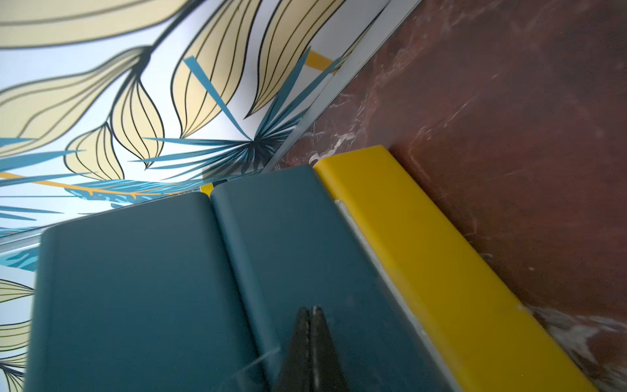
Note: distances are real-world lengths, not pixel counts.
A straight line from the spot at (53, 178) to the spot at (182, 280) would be 13.7 inches long.
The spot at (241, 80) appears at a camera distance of 8.6 inches.
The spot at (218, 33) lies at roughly 6.4 inches from the camera.
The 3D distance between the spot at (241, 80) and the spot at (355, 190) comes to 6.4 inches.
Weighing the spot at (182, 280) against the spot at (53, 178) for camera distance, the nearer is the spot at (182, 280).
